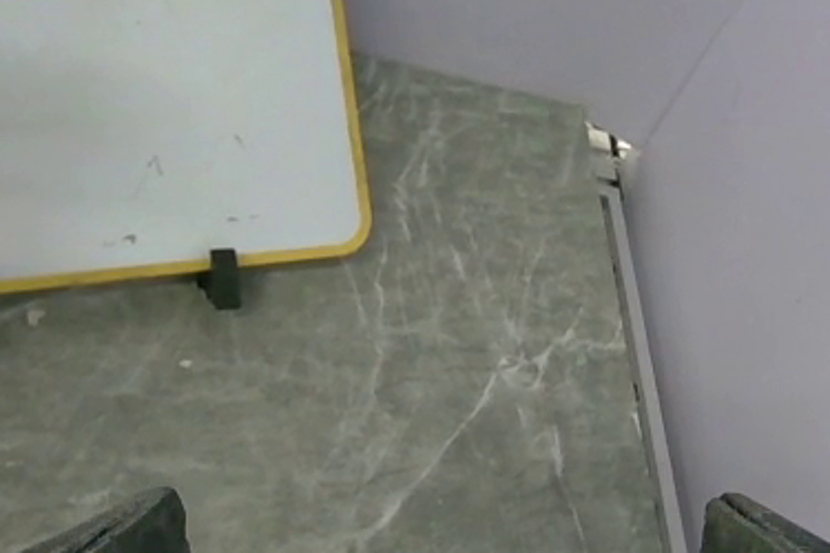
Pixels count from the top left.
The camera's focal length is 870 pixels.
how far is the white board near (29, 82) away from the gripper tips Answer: 37.1 cm.
